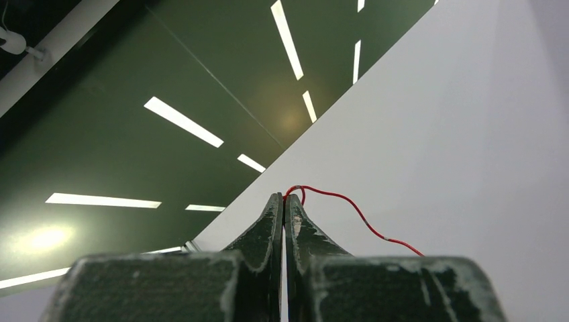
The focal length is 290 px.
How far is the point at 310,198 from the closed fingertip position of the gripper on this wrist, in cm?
61.8

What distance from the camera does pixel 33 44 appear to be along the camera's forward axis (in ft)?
3.523

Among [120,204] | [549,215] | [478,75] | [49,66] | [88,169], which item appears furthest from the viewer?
[120,204]

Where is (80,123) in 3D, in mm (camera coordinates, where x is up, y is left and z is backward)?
(151, 810, -1116)

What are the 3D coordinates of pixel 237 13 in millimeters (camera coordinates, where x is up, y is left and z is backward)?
(594, 208, -1155)

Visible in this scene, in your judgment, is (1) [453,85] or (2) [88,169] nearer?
(1) [453,85]

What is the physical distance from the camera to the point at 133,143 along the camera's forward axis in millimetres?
1290

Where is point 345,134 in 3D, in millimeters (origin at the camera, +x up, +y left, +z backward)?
(73, -150, -770)

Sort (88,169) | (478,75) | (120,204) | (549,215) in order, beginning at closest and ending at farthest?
(549,215) → (478,75) → (88,169) → (120,204)

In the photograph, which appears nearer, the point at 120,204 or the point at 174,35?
the point at 174,35

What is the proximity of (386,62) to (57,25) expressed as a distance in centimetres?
118.3

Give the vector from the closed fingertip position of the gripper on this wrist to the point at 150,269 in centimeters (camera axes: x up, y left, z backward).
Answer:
(0.6, 1.4, 11.6)

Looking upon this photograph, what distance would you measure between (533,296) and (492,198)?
22.4 cm

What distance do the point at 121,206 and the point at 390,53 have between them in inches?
56.41

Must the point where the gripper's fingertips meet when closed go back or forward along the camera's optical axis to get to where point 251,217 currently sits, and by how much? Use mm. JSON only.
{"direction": "forward", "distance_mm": 631}

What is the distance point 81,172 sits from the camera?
1231 mm

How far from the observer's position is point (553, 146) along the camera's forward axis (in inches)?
26.55

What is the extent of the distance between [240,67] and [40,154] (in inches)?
34.25

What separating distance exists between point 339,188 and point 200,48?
823 mm

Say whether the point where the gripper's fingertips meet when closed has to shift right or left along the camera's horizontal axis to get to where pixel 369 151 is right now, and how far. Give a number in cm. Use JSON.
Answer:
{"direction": "right", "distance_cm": 21.0}

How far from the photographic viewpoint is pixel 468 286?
0.101ft

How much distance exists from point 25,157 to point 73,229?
46.6cm

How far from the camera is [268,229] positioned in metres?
0.095

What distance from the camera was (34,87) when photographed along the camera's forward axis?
1.017 meters

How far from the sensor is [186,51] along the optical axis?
1.145 metres

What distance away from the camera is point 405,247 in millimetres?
697
